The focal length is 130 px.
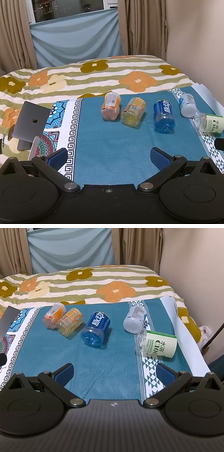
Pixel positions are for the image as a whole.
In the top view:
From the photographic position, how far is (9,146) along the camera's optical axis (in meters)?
0.574

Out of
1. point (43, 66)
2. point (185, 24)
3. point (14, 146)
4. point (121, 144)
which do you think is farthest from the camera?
point (43, 66)

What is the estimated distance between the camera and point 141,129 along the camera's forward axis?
1.286 feet

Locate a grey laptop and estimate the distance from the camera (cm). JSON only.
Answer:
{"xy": [30, 123], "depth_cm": 61.0}

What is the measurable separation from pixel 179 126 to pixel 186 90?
256 millimetres

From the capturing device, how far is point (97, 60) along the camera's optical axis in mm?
1267

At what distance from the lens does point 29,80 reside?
1.120 metres

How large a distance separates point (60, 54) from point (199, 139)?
5.545ft

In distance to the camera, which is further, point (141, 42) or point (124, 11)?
point (141, 42)

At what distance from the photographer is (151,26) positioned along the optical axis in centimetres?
127.0

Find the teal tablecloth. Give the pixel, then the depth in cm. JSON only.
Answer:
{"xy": [111, 138], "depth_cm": 37.6}

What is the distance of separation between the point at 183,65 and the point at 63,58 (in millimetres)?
1452

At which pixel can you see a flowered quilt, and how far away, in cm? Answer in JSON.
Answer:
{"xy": [85, 77], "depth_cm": 103.9}

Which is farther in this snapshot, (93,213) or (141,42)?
(141,42)

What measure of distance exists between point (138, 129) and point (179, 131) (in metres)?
0.137

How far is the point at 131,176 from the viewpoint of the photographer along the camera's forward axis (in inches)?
11.26

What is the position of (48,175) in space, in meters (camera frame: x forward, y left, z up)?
(0.064, 0.039, -0.038)

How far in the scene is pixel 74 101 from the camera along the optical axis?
526mm

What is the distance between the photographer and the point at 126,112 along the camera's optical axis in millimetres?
373

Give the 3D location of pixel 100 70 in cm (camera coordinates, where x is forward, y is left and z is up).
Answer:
(109.5, 10.4, 37.1)
